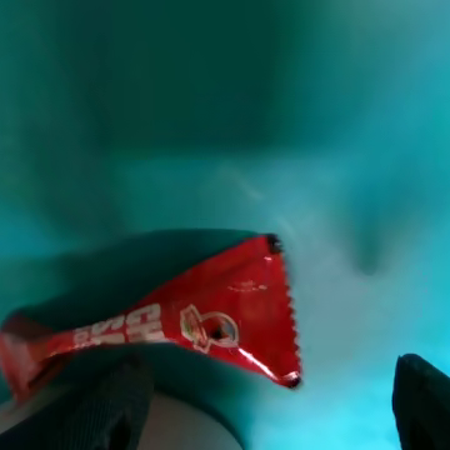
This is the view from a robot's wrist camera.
[request] The red wrapper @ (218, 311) is on the left or the right of the end effector?
[reply] Left.
[request] wrist view, fingers at the red wrapper, up or down?
[reply] Up.
